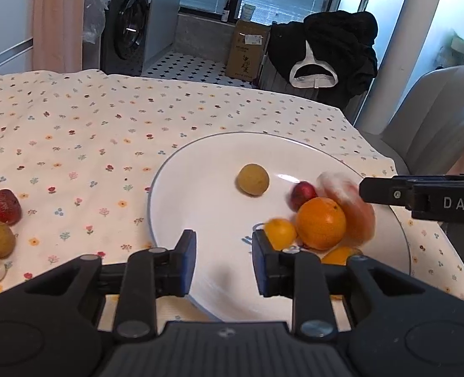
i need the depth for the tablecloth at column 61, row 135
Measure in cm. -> ~28.8 cm.
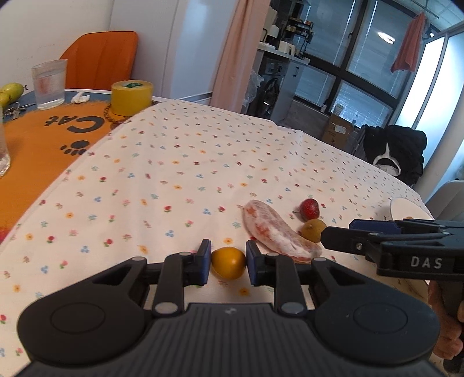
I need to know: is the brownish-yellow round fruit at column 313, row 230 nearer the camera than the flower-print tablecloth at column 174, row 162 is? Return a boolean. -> True
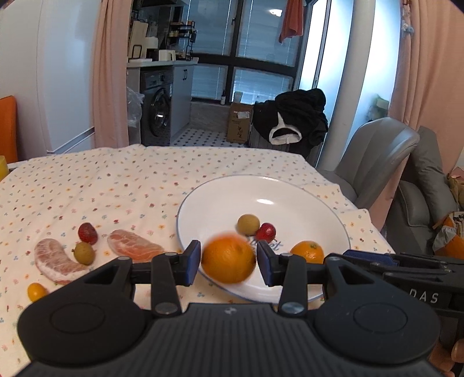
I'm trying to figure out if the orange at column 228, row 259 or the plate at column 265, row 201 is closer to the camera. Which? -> The orange.
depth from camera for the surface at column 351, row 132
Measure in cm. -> ~110.1 cm.
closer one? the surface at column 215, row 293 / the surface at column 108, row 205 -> The surface at column 215, row 293.
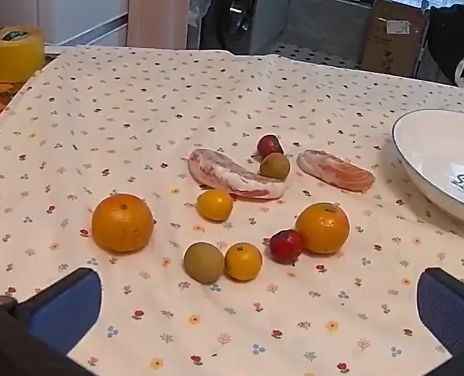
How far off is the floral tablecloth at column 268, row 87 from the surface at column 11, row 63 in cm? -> ~32.2 cm.
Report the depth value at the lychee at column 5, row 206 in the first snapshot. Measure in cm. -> ~18.6 cm.
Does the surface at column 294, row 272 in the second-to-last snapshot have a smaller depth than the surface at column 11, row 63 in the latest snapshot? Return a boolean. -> True
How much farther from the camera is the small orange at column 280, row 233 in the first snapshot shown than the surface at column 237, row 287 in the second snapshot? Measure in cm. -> 6.5 cm.
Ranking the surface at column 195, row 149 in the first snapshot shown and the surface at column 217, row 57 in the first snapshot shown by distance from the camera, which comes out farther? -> The surface at column 217, row 57 in the first snapshot shown.
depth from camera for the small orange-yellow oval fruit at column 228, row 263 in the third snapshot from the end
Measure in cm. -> ~13.4 cm.
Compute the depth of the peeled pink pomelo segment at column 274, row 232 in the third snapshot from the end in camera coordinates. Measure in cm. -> ~18.1 cm.
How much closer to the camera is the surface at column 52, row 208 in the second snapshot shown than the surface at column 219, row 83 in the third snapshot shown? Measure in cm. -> 236.7 cm.
